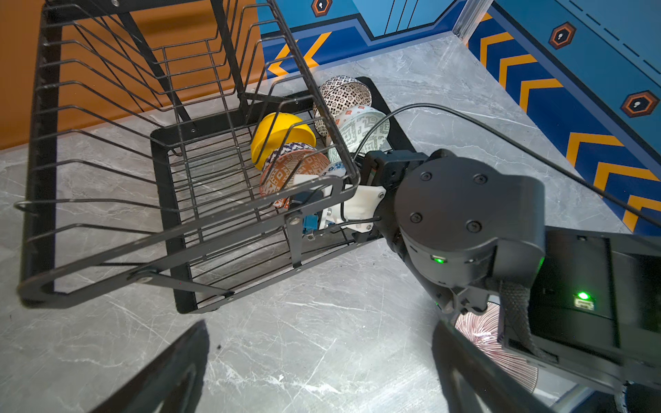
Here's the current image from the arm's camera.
does the surface at (457, 286) exceed 0.07 m in distance from the camera yes
Compared with the surface at (519, 92), is the surface at (454, 231) farther from the camera? no
Estimate the distance that separates the surface at (450, 268) and the surface at (61, 191). Use m. 0.587 m
Which is the more distant of the surface at (561, 333) and the surface at (61, 191)? the surface at (61, 191)
